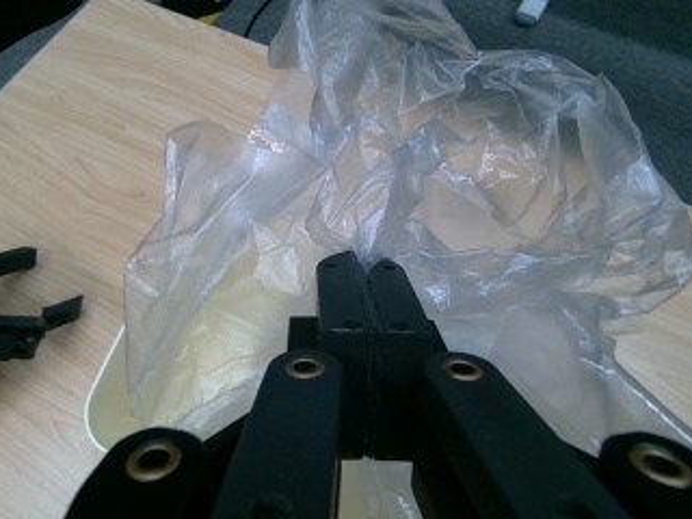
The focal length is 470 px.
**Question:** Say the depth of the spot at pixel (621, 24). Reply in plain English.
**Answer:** The z-distance from the camera to the spot at pixel (621, 24) is 1.453m.

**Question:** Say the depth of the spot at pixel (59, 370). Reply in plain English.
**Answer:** The z-distance from the camera to the spot at pixel (59, 370) is 0.405m.

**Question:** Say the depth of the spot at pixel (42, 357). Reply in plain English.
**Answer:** The z-distance from the camera to the spot at pixel (42, 357) is 0.409m.

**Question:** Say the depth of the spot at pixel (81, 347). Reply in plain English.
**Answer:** The z-distance from the camera to the spot at pixel (81, 347) is 0.414m.

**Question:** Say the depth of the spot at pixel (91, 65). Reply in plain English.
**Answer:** The z-distance from the camera to the spot at pixel (91, 65) is 0.549m.

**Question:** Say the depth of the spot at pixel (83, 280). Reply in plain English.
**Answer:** The z-distance from the camera to the spot at pixel (83, 280) is 0.442m.

